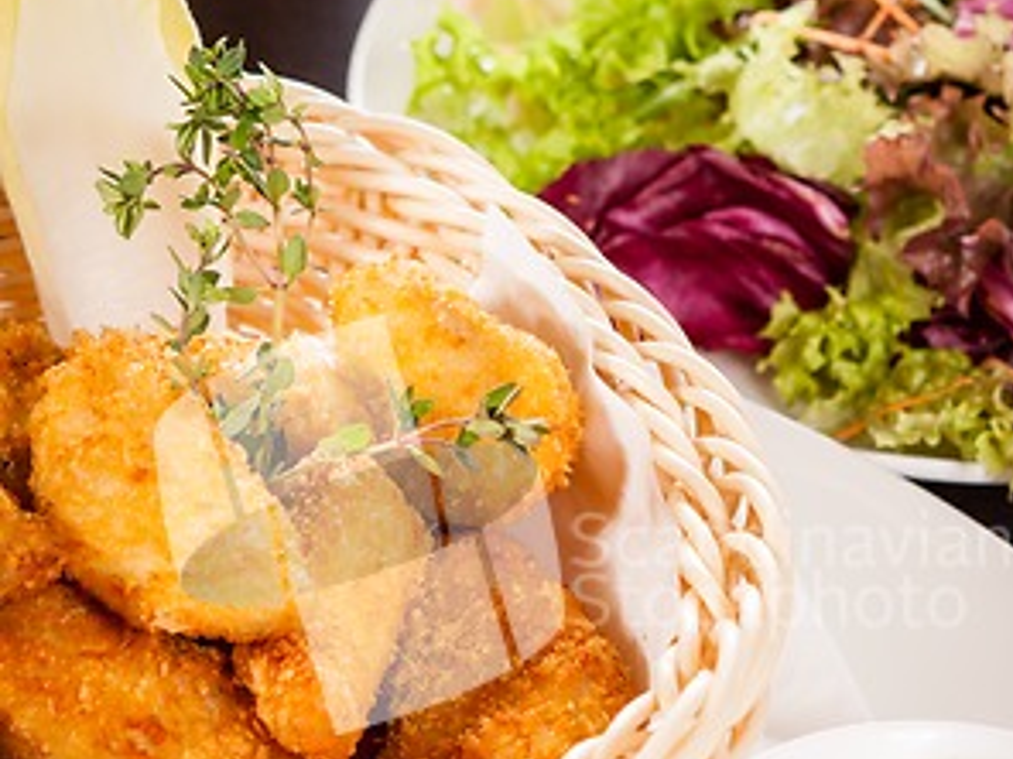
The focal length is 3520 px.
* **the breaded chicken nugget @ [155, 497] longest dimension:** 50 millimeters
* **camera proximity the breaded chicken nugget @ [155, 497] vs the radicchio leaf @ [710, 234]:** The breaded chicken nugget
